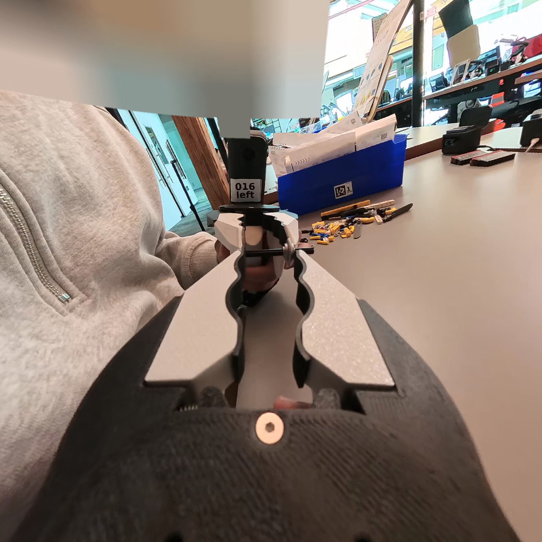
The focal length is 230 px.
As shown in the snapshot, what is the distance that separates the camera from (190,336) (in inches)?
2.99

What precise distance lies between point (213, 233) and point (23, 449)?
3364mm

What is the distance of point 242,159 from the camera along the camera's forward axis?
0.268m

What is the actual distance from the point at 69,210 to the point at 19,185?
0.034m

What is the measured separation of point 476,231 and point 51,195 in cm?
44.3

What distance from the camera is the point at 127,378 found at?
0.208ft

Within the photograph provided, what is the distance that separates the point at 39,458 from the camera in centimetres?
9.4

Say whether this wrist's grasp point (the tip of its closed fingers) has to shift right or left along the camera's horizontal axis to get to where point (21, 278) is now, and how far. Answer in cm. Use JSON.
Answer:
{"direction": "left", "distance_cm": 14.6}

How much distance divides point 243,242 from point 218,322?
0.301 ft

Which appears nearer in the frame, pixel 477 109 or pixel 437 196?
pixel 437 196

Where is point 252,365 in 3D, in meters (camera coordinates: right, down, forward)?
(-0.018, 0.093, 0.224)

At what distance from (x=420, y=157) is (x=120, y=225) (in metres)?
0.809

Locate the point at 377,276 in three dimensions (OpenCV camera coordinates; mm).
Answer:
(131, 6, 280)

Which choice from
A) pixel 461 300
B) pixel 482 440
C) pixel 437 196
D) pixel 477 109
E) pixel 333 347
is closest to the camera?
pixel 333 347

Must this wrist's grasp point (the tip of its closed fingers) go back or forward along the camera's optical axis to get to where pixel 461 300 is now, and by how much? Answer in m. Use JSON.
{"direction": "forward", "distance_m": 0.060}

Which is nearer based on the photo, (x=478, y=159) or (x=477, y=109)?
(x=478, y=159)

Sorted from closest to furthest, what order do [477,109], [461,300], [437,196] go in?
1. [461,300]
2. [437,196]
3. [477,109]

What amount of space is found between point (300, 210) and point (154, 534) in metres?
0.569

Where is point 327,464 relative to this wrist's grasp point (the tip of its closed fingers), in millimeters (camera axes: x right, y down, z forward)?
(11, 52, -108)

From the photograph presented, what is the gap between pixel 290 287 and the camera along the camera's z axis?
0.319 meters

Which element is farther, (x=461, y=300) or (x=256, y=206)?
(x=256, y=206)

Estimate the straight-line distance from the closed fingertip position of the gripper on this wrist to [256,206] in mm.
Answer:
135

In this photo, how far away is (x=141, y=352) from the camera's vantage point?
71 millimetres

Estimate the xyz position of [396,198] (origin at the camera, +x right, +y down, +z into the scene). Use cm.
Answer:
(26.1, -15.1, 47.3)

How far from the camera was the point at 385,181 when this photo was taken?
517 mm

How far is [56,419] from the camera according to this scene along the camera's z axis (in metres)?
0.102

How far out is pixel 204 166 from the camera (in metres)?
1.777
